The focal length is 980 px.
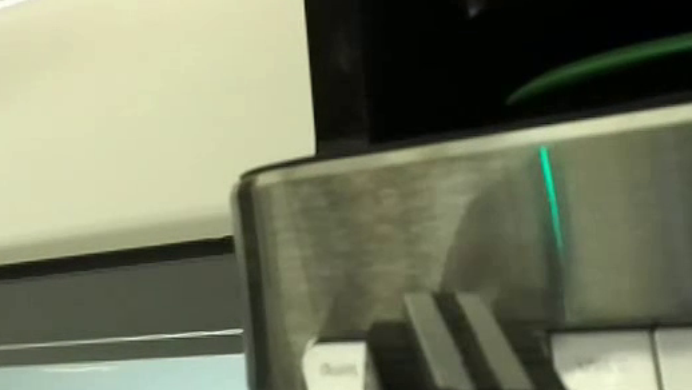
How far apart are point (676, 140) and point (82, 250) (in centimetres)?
62.6

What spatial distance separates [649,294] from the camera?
6.19 inches

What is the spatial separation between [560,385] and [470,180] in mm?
39

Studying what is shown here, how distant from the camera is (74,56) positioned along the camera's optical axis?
2.436ft

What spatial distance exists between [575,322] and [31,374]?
77.6 centimetres

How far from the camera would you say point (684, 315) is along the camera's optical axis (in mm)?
154

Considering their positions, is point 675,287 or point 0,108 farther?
point 0,108

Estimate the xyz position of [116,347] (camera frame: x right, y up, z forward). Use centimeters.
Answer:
(-16.8, -11.2, 70.3)

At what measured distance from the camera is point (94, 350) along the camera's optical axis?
0.713m

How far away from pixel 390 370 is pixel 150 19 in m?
0.590

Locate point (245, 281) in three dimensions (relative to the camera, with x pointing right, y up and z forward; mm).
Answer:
(-22, -18, 206)

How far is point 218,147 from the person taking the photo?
2.243 feet

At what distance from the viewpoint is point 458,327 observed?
161mm

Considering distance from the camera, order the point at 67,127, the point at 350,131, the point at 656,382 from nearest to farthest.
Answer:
the point at 656,382 < the point at 350,131 < the point at 67,127

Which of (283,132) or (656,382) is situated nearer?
(656,382)

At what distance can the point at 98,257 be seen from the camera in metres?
0.722

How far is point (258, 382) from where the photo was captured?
0.656ft

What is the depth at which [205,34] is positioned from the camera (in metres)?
0.693

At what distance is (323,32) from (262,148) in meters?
0.417

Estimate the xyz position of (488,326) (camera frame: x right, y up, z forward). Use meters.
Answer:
(0.023, -0.021, 0.159)

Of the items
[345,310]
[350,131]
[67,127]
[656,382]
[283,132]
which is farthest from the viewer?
[67,127]

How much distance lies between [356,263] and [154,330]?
1.725ft
